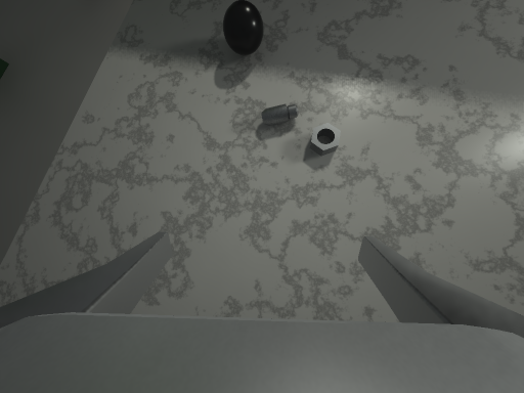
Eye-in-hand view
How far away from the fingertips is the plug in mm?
I'd put it at 186 mm.

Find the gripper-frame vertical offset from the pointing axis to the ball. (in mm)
Nudge it 180 mm up.

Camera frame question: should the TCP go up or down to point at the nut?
Up, in the image.

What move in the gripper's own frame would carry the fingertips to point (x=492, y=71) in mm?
Shift 275 mm right, 125 mm up and 183 mm forward.

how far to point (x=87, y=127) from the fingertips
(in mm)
approx 382 mm

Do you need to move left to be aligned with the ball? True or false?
True

